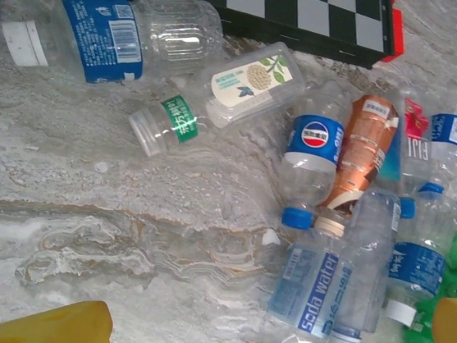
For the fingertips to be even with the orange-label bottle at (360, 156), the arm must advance 26.3 cm.
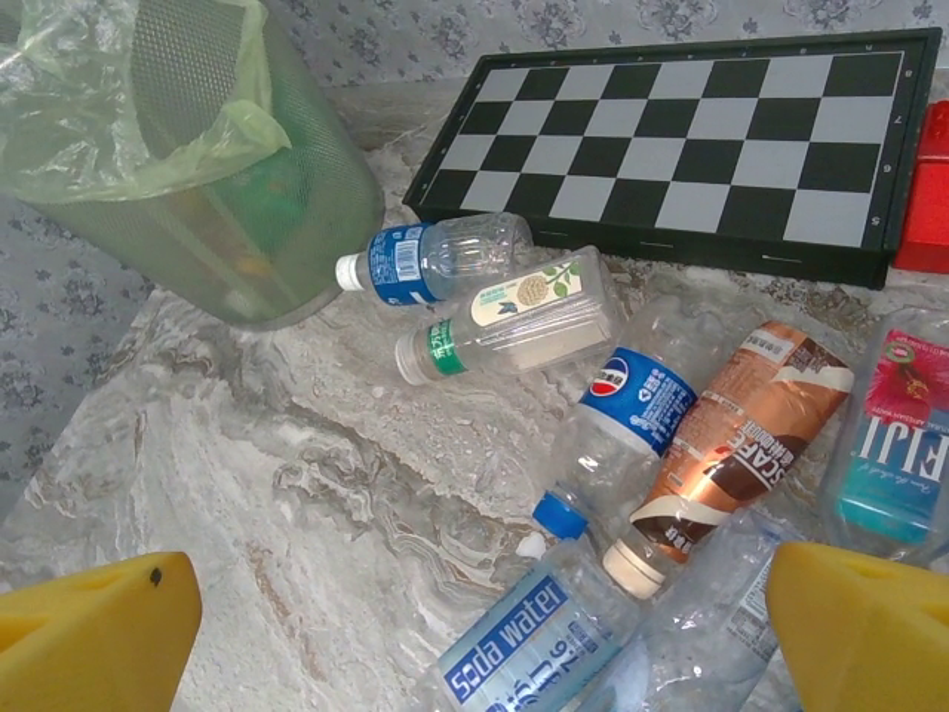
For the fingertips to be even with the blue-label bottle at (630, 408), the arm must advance 21.0 cm.
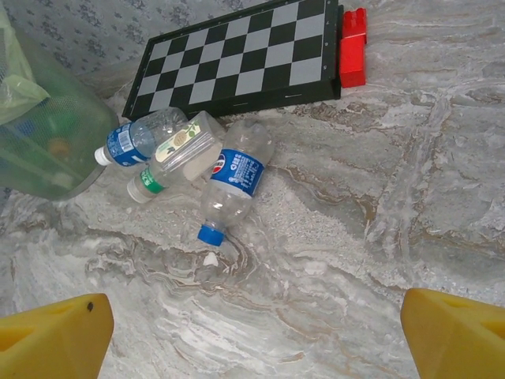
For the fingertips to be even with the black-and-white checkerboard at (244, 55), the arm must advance 43.1 cm.
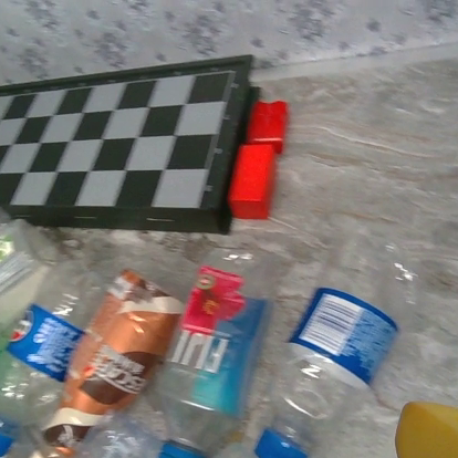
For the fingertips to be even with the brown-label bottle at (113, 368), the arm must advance 16.9 cm.
